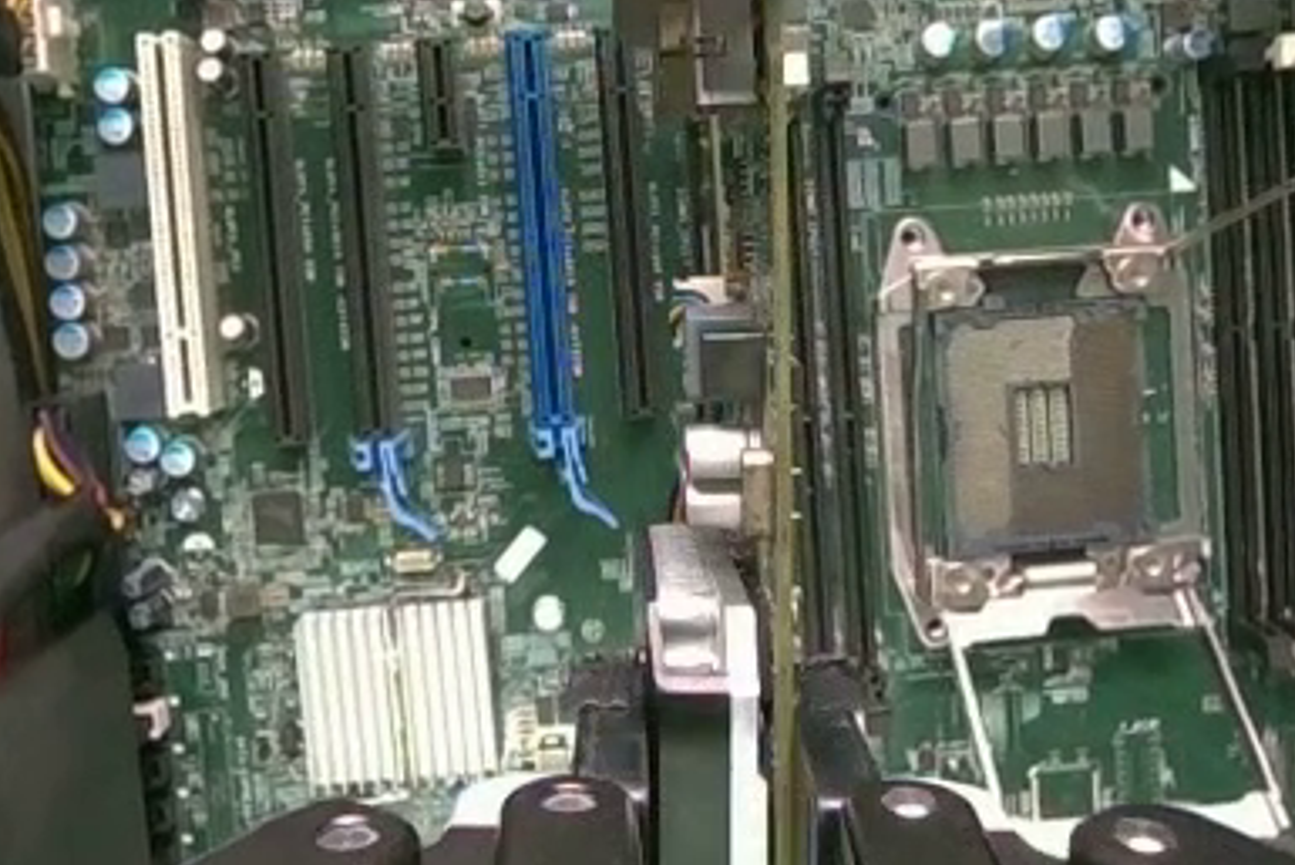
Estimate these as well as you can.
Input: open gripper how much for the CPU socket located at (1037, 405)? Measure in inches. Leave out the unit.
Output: 3.0
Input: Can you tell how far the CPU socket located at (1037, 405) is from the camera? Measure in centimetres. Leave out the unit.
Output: 31.6
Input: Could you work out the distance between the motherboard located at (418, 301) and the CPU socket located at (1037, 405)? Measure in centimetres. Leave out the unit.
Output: 14.9
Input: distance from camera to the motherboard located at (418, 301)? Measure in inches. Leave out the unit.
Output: 12.2
